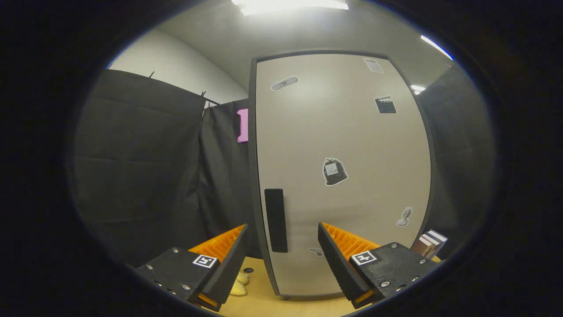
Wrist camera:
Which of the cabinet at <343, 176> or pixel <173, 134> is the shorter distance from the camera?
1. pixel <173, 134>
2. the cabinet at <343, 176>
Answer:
2
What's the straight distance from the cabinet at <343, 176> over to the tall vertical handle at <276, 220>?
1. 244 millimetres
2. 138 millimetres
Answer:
2
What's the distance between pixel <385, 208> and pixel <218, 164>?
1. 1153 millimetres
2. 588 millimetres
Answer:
1
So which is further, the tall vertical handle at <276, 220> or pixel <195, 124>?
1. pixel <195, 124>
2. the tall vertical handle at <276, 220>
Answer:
1
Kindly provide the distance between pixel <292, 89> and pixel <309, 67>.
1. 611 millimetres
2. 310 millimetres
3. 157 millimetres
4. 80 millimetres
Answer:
4
